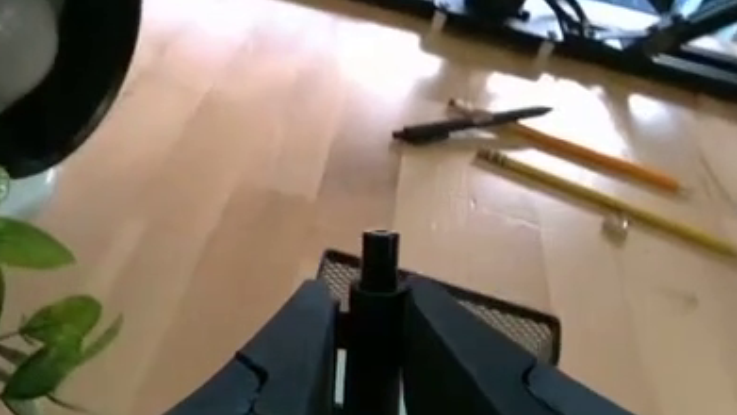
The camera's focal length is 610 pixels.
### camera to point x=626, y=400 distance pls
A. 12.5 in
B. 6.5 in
A

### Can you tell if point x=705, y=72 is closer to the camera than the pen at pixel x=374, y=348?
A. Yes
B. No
B

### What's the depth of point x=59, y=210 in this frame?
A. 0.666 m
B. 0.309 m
B

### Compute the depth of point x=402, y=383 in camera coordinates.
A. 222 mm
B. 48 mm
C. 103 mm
C

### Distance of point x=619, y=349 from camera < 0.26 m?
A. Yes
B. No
B

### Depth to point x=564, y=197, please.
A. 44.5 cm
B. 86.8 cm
A

